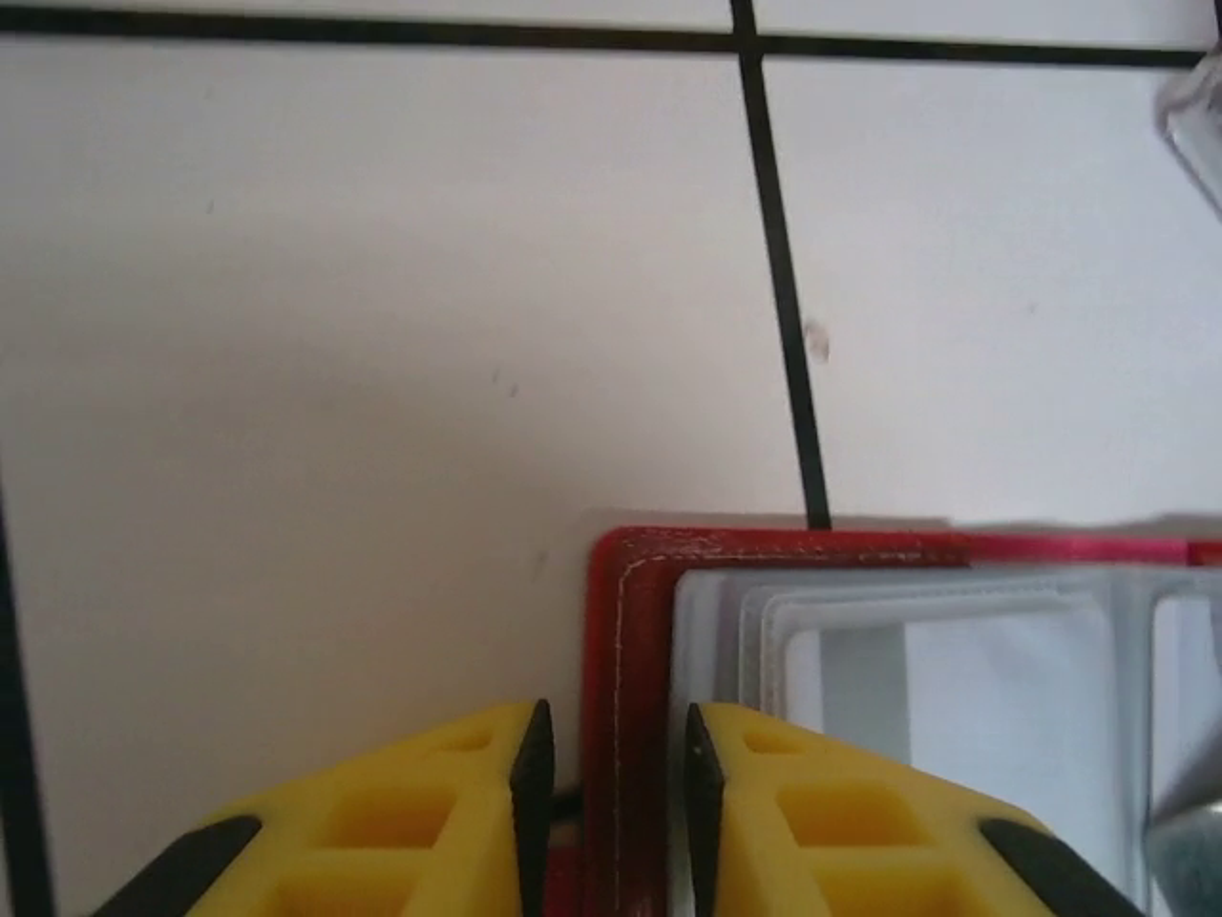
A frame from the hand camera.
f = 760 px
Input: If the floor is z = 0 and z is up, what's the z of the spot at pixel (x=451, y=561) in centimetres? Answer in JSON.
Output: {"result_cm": 0.0}
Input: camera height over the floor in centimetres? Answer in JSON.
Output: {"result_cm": 9.6}
